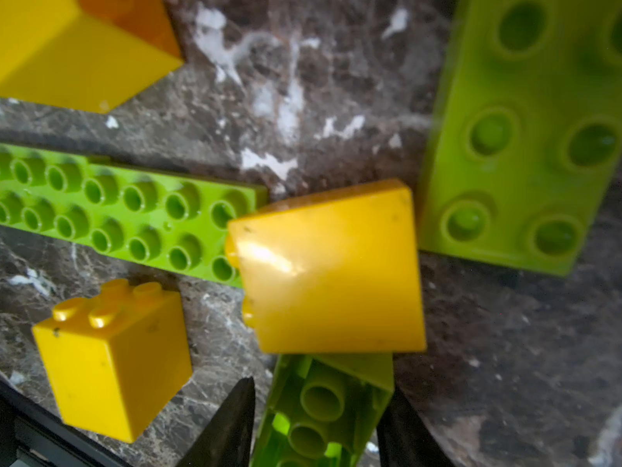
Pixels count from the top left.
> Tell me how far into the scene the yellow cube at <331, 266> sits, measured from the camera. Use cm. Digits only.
5.4
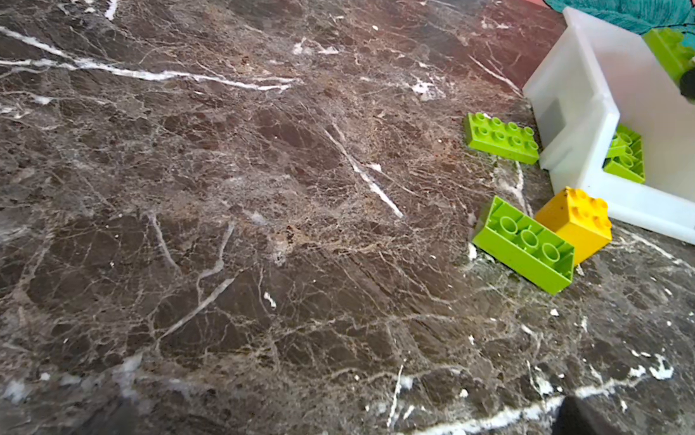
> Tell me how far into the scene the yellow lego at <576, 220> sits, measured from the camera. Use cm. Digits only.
29.4
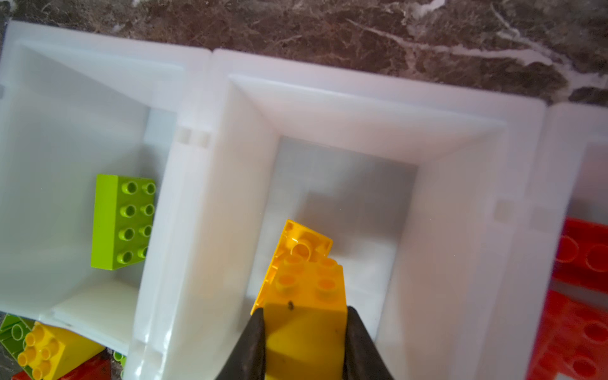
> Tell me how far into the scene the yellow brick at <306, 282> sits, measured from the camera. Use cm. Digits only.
8.9
